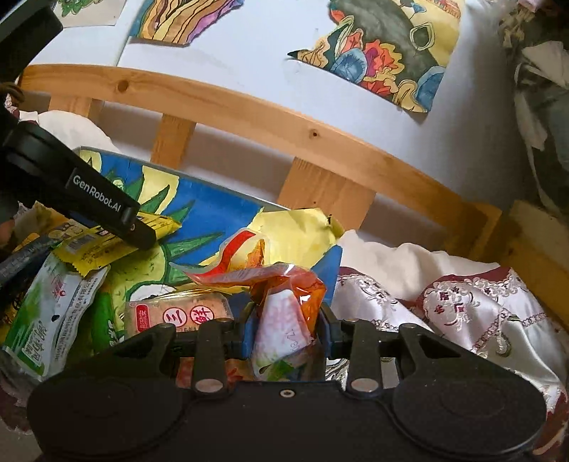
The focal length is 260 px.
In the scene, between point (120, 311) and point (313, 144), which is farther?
point (313, 144)

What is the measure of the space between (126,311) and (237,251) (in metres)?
0.09

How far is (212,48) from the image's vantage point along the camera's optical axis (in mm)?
305

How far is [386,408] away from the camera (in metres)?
0.05

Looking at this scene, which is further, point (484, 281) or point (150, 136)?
point (150, 136)

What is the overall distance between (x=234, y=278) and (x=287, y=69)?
1.077ft

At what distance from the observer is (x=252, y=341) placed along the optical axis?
0.10 m

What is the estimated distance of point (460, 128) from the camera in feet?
1.12

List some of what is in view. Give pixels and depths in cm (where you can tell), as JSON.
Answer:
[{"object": "patterned quilt", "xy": [462, 306], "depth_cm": 18.1}, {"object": "wooden headboard", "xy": [249, 110], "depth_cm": 28.6}, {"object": "pink bar", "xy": [178, 313], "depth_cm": 15.4}, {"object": "green-and-white packet", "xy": [53, 313]}, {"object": "crumpled orange snack bag", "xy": [288, 302], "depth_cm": 11.1}]

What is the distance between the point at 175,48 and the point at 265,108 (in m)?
0.21

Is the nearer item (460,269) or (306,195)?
(460,269)

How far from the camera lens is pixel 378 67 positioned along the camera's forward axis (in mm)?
317

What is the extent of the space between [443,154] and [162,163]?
42.4 centimetres

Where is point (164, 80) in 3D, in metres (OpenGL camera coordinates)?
(-0.159, 0.212, -0.266)

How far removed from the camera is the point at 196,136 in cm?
31.1

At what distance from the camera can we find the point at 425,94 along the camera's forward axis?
32.7cm

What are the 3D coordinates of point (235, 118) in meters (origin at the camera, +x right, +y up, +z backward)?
(-0.063, 0.152, -0.290)

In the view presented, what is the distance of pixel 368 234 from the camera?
35.9 centimetres
